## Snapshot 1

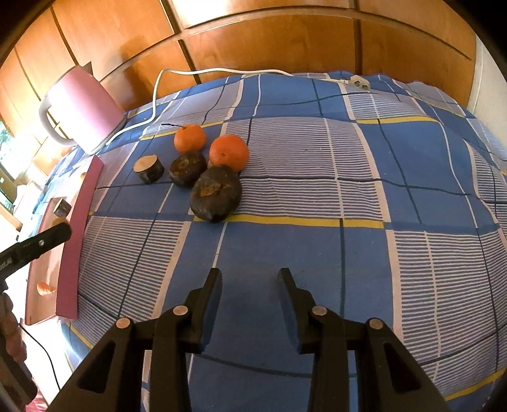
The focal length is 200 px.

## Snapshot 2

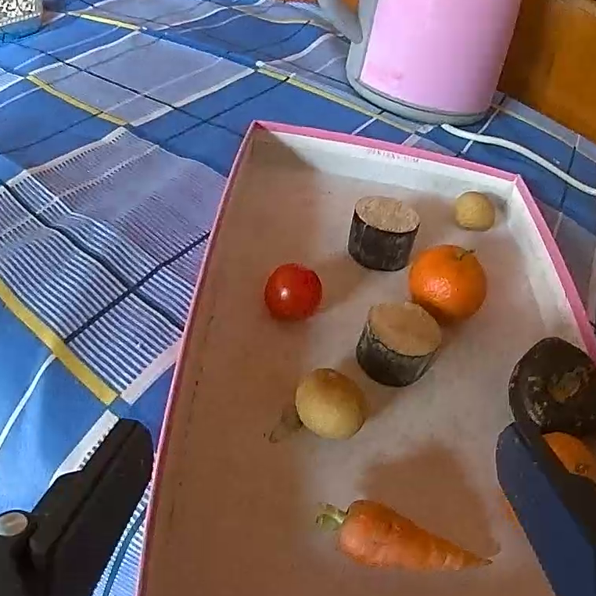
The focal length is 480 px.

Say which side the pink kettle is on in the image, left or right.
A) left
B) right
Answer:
B
